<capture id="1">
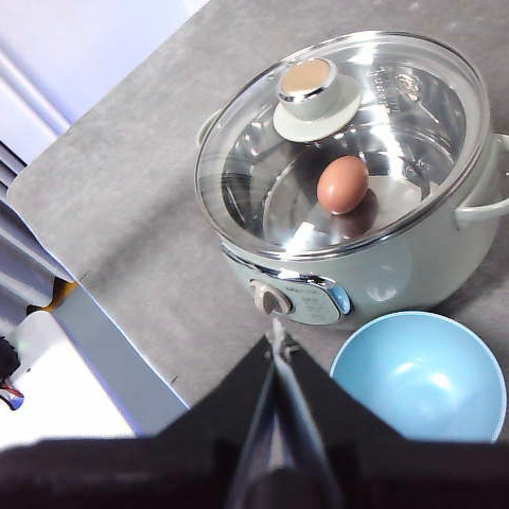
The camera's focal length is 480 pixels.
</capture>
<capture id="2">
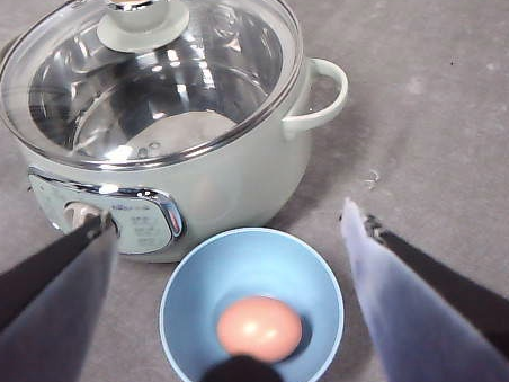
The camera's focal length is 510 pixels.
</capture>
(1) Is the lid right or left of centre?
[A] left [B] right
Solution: A
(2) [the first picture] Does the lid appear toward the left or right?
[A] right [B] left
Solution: A
